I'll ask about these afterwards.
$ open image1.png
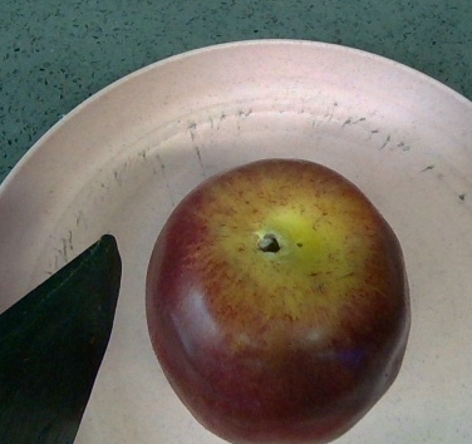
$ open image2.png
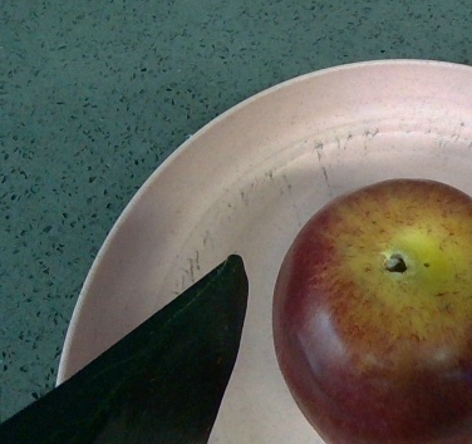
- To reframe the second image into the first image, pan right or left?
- Right.
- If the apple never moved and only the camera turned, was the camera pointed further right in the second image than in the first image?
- No.
